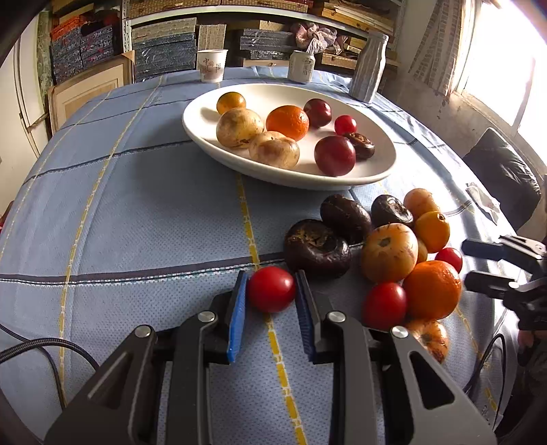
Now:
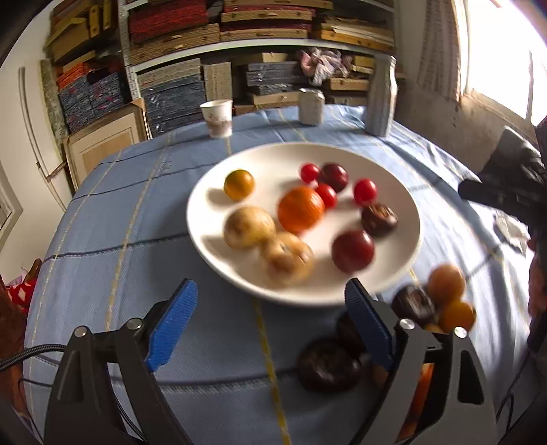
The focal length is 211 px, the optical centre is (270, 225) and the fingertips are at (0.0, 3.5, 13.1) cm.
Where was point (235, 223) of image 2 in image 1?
[230, 116]
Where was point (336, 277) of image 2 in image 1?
[319, 173]
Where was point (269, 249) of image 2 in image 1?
[260, 138]
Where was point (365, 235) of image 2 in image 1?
[347, 142]
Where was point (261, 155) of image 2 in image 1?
[252, 89]
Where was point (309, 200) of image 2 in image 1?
[298, 113]
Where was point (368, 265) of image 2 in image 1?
[348, 172]
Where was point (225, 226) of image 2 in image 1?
[221, 120]
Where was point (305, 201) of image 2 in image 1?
[294, 113]
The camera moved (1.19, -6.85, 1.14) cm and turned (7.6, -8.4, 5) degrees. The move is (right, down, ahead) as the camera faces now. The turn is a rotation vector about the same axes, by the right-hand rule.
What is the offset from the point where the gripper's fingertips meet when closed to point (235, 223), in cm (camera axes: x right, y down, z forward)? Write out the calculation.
Same point in image 1: (230, 116)
Lens distortion: too large to triangulate
Depth ≈ 17.1 cm
Right of the camera = (x - centre x) · depth / focal length = (235 - 270) · 17.1 / 211 = -2.8 cm
Down from the camera = (y - centre y) · depth / focal length = (223 - 225) · 17.1 / 211 = -0.2 cm
From the fingertips = (right, down, depth) - fingertips = (-2.8, -0.2, 17.1) - (0.0, 3.5, 13.1) = (-2.8, -3.7, 4.0) cm
Between the fingers? no
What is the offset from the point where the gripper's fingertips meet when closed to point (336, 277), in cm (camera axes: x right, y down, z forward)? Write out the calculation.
Same point in image 1: (319, 173)
Lens distortion: small
Corrected for the turn = (319, 173) rotated by (-7.6, 8.4, -5) degrees = (348, 195)
Parallax in y = 195 - 277 = -82 px
Pixels from centre = 195 - 225 = -30 px
Depth = (focal length · move down - pixels from centre · move ahead) / parallax = (211 · (-6.85) - (-30) · 1.14) / (-82) = (-1445.35 - (-34.2)) / (-82) = -1411.15 / (-82) = 17.2 cm
Right of the camera ≈ 5.8 cm
Down from the camera ≈ 4.5 cm
From the fingertips = (right, down, depth) - fingertips = (5.8, 4.5, 17.2) - (0.0, 3.5, 13.1) = (5.8, 1.0, 4.1) cm
Between the fingers? no
